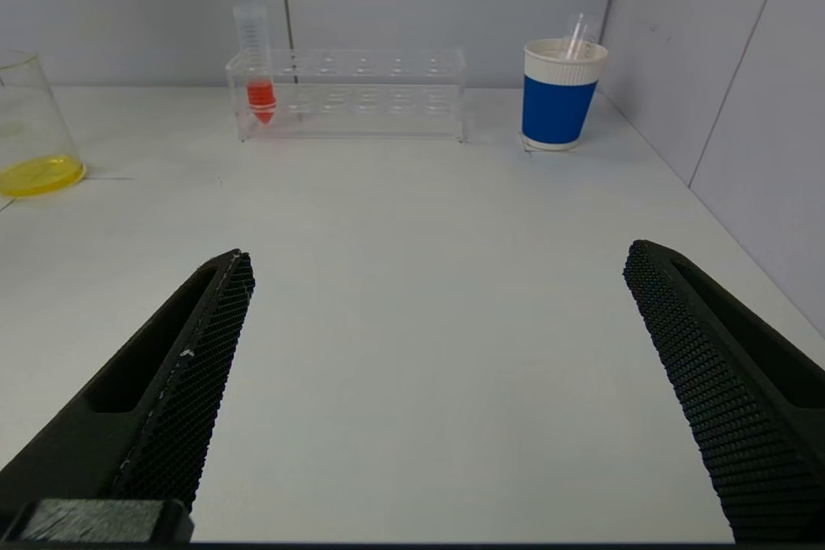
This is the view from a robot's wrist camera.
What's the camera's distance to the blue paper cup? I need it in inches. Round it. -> 18
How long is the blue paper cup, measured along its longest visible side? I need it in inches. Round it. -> 4
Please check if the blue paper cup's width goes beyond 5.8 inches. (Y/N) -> N
